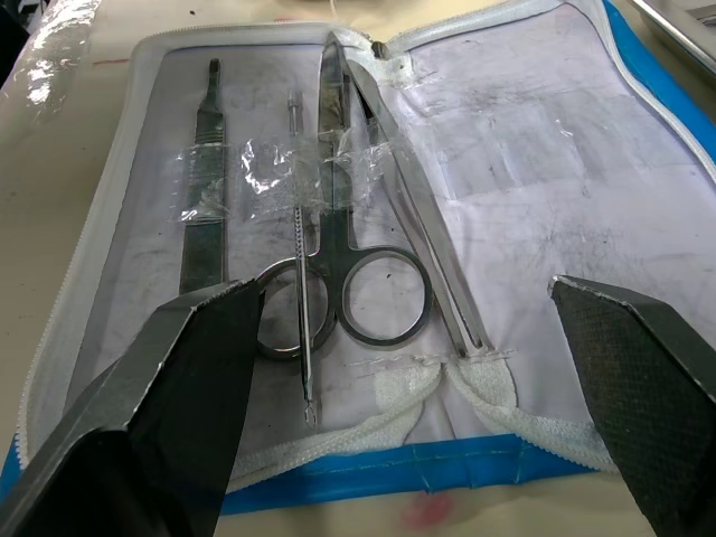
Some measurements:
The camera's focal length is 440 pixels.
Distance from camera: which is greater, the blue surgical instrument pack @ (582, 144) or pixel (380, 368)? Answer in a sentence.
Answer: The blue surgical instrument pack @ (582, 144) sits farther back.
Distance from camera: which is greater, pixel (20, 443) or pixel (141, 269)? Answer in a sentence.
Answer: Pixel (141, 269) sits farther back.
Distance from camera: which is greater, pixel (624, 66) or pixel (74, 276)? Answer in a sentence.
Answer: Pixel (624, 66) sits farther back.
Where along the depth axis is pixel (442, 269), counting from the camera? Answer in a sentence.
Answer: That's 10.6 centimetres.
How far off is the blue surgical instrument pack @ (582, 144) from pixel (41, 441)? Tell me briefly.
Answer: Best guess: 15.1 centimetres.
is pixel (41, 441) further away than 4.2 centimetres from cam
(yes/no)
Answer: Yes
